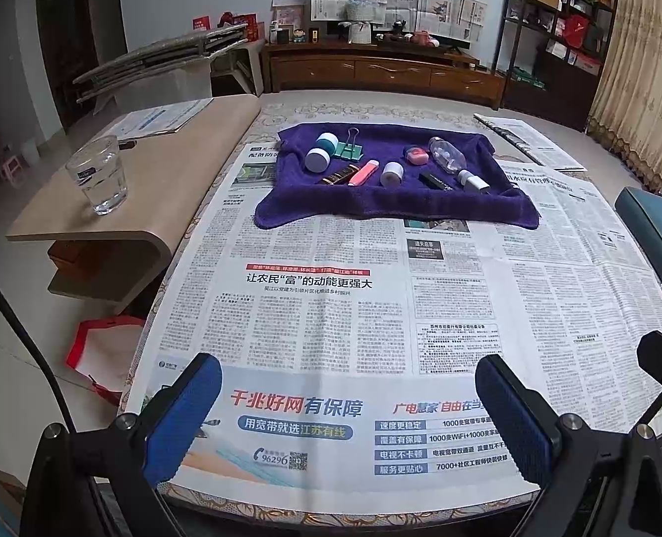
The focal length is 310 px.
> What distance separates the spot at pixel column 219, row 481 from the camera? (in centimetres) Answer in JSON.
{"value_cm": 18.7}
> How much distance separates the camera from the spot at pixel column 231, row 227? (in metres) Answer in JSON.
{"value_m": 0.375}
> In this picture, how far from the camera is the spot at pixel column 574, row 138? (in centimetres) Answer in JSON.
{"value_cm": 180.3}
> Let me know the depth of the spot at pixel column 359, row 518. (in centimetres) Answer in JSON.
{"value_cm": 17.0}
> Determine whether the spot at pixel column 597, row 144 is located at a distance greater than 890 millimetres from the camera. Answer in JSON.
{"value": true}
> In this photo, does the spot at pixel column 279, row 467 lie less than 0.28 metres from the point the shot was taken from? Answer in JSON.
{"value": true}
